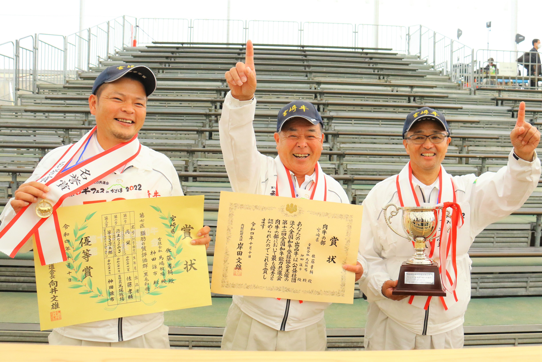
Camera distance of the beige work trousers at pixel (133, 343)? Around 4.5 ft.
In the real world, how wide is the man wearing navy cap at pixel (275, 181)? Around 1.3 ft.
Could you tell me how long the eyeglasses at pixel (430, 137) is in the real world? Around 0.5 ft.
Tell me the distance from the viewpoint to the navy baseball cap at pixel (123, 71). Around 4.6 ft.
how far away is the blue lanyard at pixel (79, 155) from the camera in this shot Around 4.6 ft.
